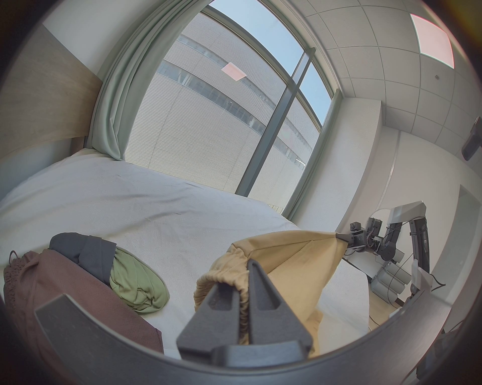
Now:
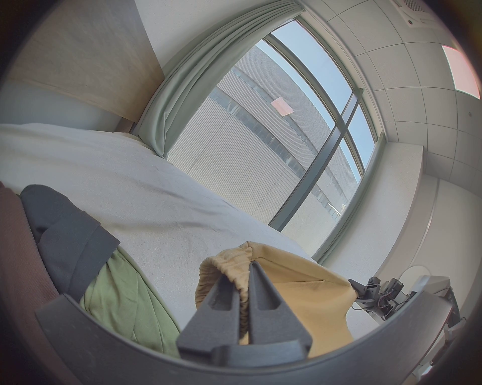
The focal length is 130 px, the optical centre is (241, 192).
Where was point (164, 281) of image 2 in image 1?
[148, 257]
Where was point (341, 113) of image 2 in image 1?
[292, 73]
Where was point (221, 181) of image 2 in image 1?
[181, 163]
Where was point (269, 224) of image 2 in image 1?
[237, 191]
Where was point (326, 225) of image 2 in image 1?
[291, 181]
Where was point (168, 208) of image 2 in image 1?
[138, 209]
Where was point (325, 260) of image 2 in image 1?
[296, 211]
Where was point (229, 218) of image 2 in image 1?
[193, 198]
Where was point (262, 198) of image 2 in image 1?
[224, 169]
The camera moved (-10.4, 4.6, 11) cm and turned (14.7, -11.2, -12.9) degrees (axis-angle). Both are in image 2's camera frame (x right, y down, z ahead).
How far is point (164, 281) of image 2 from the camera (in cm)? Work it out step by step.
Same point in image 1: (148, 257)
Lens distortion: too large to triangulate
Depth by eye ≈ 15.7 cm
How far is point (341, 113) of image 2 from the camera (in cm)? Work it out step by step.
Same point in image 1: (292, 73)
Lens distortion: too large to triangulate
Depth by eye ≈ 139.2 cm
